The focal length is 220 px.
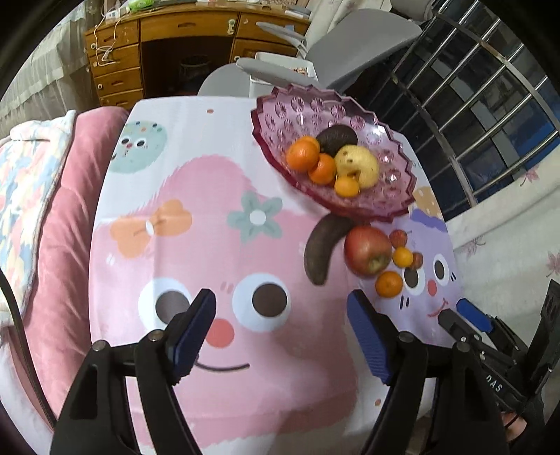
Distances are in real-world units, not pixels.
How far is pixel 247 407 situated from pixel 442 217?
538mm

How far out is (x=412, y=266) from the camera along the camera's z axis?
29.9 centimetres

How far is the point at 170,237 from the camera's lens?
236mm

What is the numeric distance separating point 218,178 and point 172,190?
0.214 ft

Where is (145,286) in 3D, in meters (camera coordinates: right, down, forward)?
(-0.153, 0.056, 0.208)

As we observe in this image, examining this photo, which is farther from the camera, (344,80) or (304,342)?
(344,80)

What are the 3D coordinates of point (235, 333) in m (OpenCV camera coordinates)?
(-0.048, 0.106, 0.220)

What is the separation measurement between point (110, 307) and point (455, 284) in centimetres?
61.0

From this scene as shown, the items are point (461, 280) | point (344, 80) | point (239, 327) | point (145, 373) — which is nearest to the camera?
point (145, 373)

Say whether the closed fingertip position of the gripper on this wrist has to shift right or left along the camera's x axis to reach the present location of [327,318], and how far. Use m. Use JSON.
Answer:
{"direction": "right", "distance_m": 0.061}

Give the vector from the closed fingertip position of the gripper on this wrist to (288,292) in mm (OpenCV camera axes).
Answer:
(11, 31, 122)

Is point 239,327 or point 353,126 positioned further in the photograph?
point 353,126

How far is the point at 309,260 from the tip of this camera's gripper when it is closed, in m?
0.127

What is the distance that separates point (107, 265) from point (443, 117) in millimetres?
882

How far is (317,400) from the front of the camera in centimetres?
21.1

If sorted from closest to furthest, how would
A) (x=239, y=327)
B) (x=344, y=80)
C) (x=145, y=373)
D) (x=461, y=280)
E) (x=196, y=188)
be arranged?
(x=145, y=373), (x=239, y=327), (x=196, y=188), (x=461, y=280), (x=344, y=80)

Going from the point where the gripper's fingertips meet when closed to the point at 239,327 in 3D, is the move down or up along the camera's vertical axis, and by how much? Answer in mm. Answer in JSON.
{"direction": "down", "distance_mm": 66}

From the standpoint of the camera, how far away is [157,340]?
0.226 feet

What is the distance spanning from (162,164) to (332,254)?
0.272 metres

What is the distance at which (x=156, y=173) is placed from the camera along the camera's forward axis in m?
0.257

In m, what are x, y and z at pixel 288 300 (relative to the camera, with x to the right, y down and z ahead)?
(0.011, 0.075, 0.249)

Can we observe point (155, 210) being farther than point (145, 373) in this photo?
Yes

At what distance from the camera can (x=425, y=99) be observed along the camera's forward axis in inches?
19.56

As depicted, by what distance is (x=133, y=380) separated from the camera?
163mm

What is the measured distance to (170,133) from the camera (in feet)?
0.939

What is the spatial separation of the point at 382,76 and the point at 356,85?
0.148 meters

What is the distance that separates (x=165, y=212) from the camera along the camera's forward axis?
0.244m
